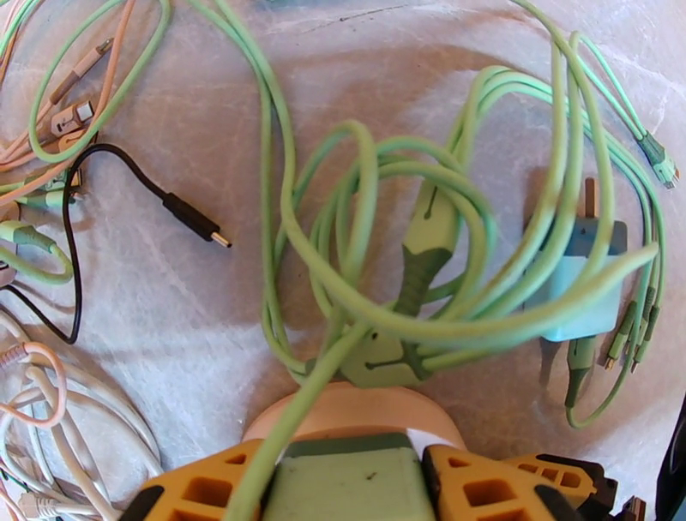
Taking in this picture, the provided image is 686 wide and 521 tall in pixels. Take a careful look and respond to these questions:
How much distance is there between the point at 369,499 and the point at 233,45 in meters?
0.149

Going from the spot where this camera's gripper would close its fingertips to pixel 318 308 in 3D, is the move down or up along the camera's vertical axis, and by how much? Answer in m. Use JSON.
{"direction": "up", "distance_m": 0.036}

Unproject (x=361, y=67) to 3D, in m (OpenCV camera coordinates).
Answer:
(0.006, -0.074, 0.114)

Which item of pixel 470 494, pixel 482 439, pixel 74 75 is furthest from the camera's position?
pixel 482 439

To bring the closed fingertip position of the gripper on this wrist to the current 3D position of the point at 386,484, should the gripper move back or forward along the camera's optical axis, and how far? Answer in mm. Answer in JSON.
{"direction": "back", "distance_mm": 18}

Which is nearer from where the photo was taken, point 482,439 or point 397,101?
point 397,101

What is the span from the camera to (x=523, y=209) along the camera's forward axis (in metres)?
0.128

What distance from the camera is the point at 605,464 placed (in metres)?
0.164

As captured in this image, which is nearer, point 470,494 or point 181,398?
point 470,494

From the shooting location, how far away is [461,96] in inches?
4.65

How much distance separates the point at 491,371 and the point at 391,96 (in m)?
0.116

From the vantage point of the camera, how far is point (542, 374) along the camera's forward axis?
143 mm

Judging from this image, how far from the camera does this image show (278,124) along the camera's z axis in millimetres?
117

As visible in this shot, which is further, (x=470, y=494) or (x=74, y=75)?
(x=74, y=75)

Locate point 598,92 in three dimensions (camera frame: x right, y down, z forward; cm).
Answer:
(12.1, -8.7, 12.0)

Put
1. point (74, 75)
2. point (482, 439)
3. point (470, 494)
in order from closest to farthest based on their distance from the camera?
1. point (470, 494)
2. point (74, 75)
3. point (482, 439)

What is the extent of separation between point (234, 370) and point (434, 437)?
0.256 ft

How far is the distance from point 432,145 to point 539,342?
0.096 m

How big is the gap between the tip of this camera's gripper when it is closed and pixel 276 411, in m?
0.048

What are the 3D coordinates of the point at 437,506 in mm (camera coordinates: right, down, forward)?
(21, 52, 67)

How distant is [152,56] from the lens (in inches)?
4.17

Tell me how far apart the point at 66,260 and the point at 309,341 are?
10.1cm

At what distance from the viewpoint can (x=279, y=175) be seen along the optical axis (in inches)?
4.71

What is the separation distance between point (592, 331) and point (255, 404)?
137mm

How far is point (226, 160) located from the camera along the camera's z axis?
0.385 feet

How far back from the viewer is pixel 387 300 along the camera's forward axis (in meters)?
0.131

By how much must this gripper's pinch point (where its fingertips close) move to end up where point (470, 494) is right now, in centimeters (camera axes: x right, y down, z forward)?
(2.5, 0.1, -2.5)
